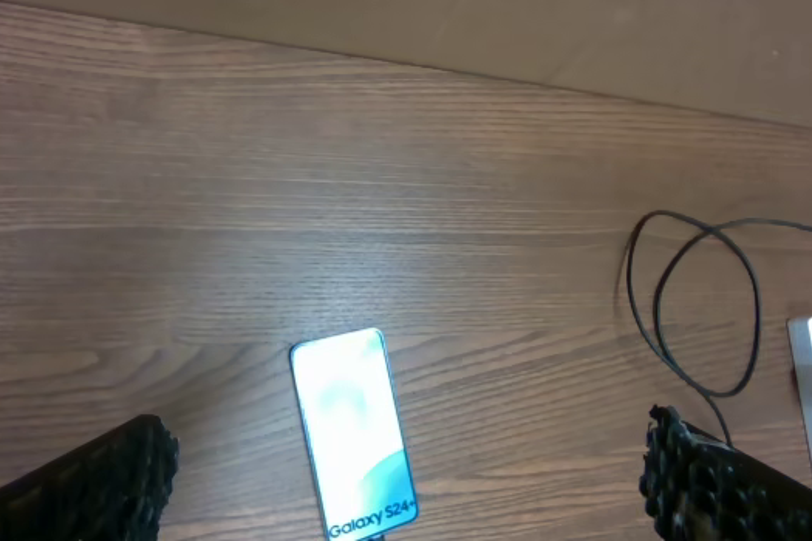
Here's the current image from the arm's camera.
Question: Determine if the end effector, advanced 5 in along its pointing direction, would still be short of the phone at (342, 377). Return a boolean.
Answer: True

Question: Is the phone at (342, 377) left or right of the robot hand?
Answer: Pretty sure it's left.

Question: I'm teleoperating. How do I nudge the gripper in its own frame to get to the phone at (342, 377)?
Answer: Move 2.2 in left, 7.3 in down and 9.8 in forward.

